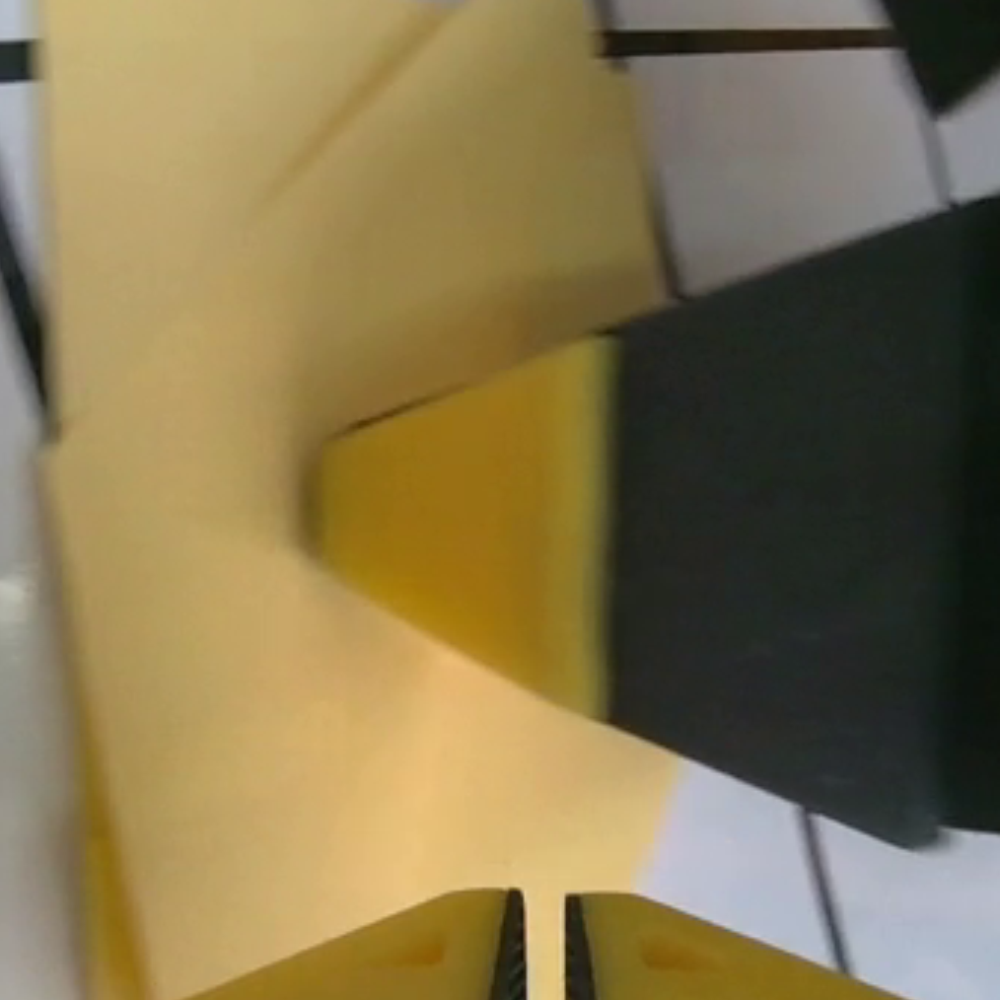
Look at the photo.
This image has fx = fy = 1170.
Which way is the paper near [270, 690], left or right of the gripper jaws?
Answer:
left
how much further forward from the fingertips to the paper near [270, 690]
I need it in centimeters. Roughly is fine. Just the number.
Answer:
4
